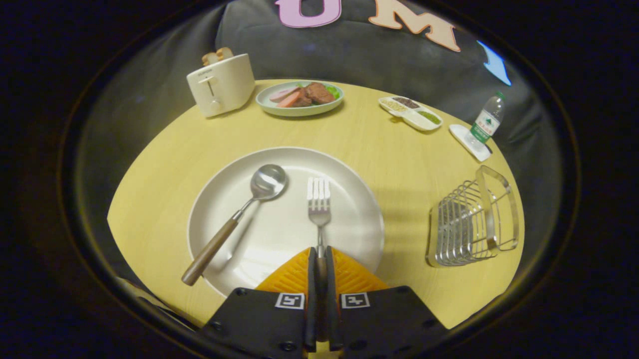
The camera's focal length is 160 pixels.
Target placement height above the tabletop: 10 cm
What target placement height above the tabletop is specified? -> The specified target placement height is 10 cm above the tabletop.
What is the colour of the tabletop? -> Light yellow
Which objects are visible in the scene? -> A spoon, a fork, plates, a toaster, a dish of food, a divided dish, a bottle and a metal wire rack are visible.
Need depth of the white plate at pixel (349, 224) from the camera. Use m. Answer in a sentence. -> The white plate at pixel (349, 224) lies at roughly 0.18 m from the camera.
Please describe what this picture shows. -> A wide-angle view shows a robotic gripper at a table set with a plate, cutlery, food and several other tabletop items.
